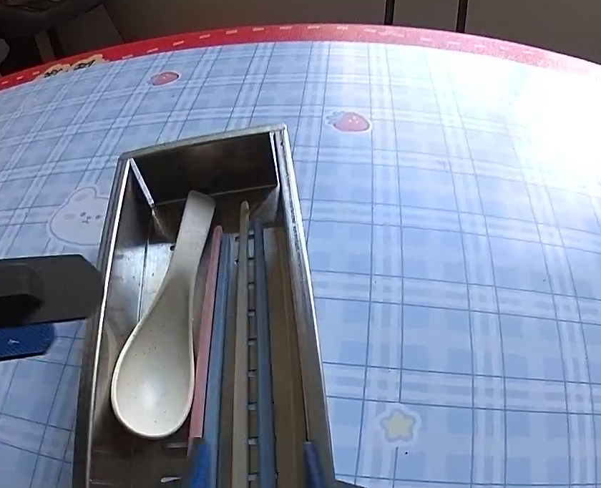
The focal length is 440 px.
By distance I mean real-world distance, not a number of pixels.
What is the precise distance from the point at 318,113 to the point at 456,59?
0.164m

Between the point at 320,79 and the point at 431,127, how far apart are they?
103 millimetres

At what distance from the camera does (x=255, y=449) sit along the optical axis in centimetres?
17.3

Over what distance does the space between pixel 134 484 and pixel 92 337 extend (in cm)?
6.8

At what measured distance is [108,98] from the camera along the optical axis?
1.214 feet

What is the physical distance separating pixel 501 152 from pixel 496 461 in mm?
210

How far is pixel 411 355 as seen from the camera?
0.198 metres

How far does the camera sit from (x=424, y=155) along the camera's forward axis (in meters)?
0.284

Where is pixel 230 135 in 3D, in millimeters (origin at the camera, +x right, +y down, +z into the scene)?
(-38, -62, 242)

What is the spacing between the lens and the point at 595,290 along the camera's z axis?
8.47 inches

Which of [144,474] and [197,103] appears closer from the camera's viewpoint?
[144,474]

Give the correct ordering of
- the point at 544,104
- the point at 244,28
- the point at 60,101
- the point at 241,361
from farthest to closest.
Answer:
the point at 244,28 > the point at 60,101 > the point at 544,104 > the point at 241,361

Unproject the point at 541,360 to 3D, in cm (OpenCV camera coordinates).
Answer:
(12.2, 5.2, 19.1)

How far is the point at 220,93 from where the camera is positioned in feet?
1.143

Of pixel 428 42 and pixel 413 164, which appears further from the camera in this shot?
pixel 428 42

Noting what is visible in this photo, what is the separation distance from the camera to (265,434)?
0.571 feet

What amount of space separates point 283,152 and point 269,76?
6.41 inches

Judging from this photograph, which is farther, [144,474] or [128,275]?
[128,275]

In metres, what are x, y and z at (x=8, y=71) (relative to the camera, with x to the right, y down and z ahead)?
(-0.644, -0.443, 0.802)

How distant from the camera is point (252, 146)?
24.6 centimetres

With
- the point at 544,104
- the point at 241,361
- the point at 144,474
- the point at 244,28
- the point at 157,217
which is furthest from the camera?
the point at 244,28

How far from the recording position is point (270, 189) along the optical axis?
0.873 ft

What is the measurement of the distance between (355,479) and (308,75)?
0.308 m
